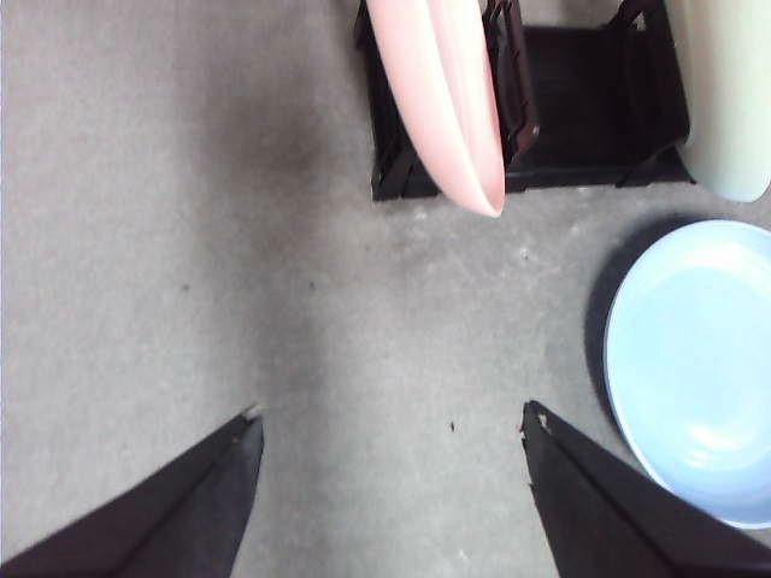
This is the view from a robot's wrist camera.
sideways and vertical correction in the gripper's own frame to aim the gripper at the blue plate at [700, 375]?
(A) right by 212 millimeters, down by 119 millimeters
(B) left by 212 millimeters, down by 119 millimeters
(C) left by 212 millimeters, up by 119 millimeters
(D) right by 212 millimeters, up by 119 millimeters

A

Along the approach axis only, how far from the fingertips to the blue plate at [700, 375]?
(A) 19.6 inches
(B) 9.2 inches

B

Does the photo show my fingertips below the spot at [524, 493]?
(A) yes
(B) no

B

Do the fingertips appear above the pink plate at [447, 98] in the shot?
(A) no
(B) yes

A

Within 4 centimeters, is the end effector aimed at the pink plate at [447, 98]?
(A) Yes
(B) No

B

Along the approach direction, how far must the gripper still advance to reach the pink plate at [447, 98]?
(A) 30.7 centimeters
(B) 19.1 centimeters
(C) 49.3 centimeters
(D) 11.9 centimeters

D

